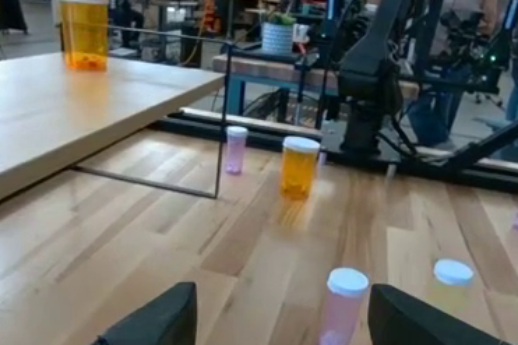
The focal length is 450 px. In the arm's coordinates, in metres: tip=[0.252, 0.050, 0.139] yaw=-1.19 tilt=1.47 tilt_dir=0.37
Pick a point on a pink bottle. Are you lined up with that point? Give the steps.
Pink bottle: at (344, 312)
Spot straight below the gripper: below the picture
Offset right in the picture ≈ 0.064 m
Offset up in the picture ≈ 0.163 m
Picture right, in the arm's axes = (cos(yaw), sin(yaw)) = (cos(-1.19), sin(-1.19)) = (0.372, -0.928)
Picture up, in the arm's axes = (-sin(yaw), cos(yaw)) = (0.928, 0.372)
Move = offset right × picture right + offset up × picture up = 0.064 × (0.372, -0.928) + 0.163 × (0.928, 0.372) = (0.175, 0.001) m
Goal = tip + move = (0.252, 0.050) + (0.175, 0.001) = (0.427, 0.051) m
Length of the move = √(0.175² + 0.001²) = 0.175 m
Lined up (within 0.02 m)? 0.175 ≥ 0.02, so no
